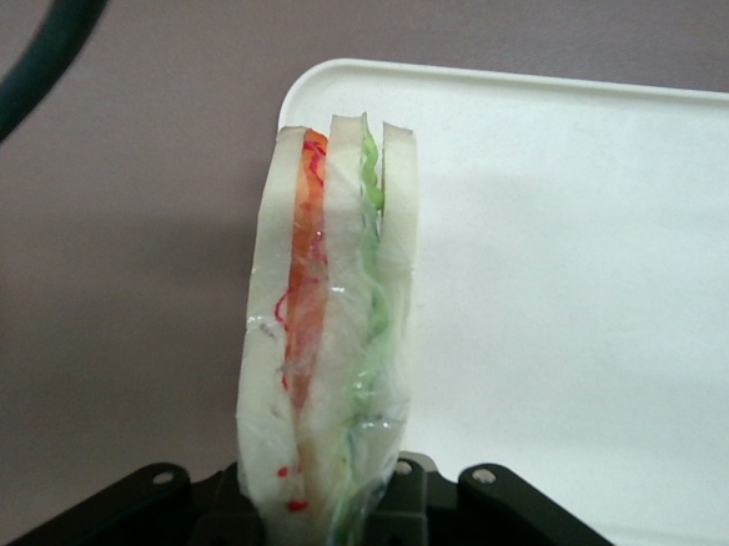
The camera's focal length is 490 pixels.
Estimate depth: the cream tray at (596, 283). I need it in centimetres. 25.6 cm, roughly.
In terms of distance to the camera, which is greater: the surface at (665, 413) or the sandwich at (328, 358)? It's the surface at (665, 413).
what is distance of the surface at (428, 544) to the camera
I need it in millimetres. Somewhere near 89 mm.
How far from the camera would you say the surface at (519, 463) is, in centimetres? Roughly 28.1 cm from the viewpoint.
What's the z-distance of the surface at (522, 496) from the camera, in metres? 0.104 m or so.
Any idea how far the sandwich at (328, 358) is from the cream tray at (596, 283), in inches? That's roughly 8.0 in.
